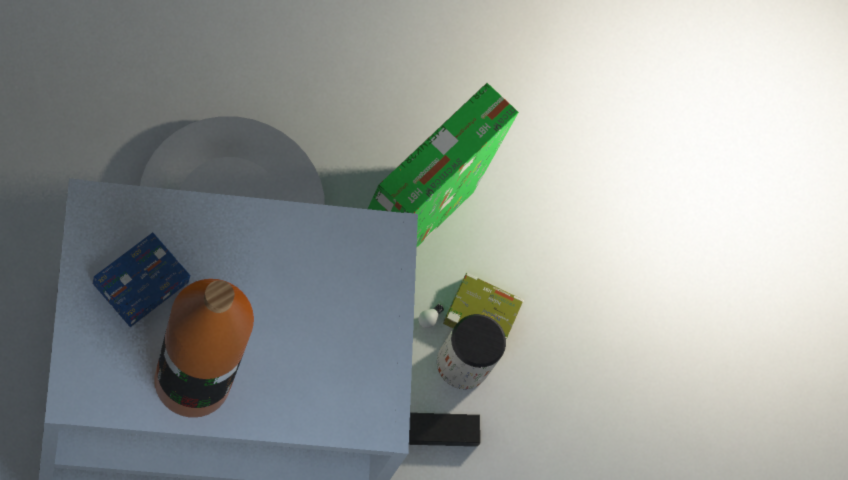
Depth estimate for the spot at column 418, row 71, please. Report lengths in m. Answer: approx. 3.19 m
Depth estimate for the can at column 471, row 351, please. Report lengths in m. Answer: approx. 2.94 m
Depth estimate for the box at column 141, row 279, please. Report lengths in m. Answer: approx. 2.58 m
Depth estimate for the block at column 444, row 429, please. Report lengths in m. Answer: approx. 3.00 m
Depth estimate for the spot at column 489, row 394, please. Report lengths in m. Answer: approx. 3.05 m
